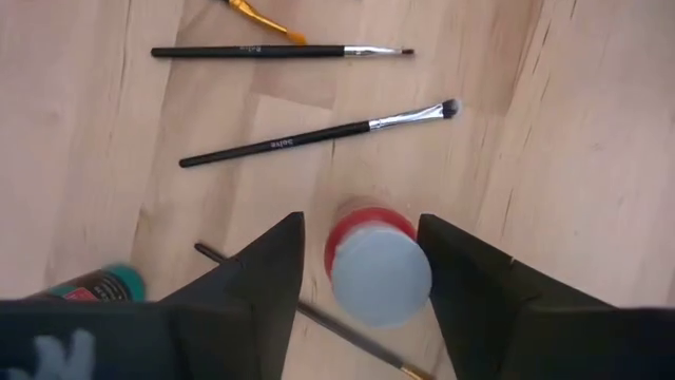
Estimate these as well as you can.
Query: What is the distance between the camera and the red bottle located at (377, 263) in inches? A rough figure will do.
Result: about 3in
